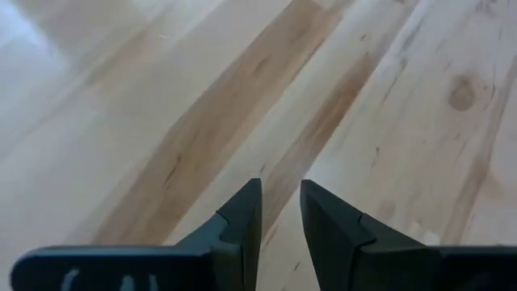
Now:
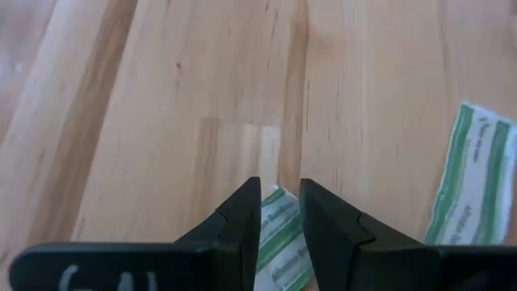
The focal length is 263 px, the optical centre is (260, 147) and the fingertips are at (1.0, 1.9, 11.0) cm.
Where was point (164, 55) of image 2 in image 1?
[370, 136]
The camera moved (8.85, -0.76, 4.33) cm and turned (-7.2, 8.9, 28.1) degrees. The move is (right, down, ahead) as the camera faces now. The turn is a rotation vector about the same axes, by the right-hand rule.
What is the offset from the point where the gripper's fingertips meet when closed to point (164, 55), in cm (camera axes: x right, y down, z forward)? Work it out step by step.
Same point in image 1: (370, 136)
Lens distortion: small
Corrected for the turn = (370, 136) rotated by (7.2, -8.9, -28.1) degrees = (303, 65)
Shift in x = 303 - 164 = 139 px
Pixels from centre = 303 - 260 = 43 px
Depth = (focal length * move right - pixels from centre * move ahead) / shift = (263 * 8.85 - 43 * 4.33) / 139 = (2327.55 - 186.19) / 139 = 2141.36 / 139 = 15.4 cm
Right of the camera = (x - centre x) * depth / focal length = (164 - 260) * 15.4 / 263 = -5.6 cm
Down from the camera = (y - centre y) * depth / focal length = (55 - 147) * 15.4 / 263 = -5.4 cm
Offset = (right, down, depth) - fingertips = (-5.6, -5.4, 15.4) - (1.0, 1.9, 11.0) = (-6.6, -7.3, 4.4) cm
Would closing now pinch that exact spot? no
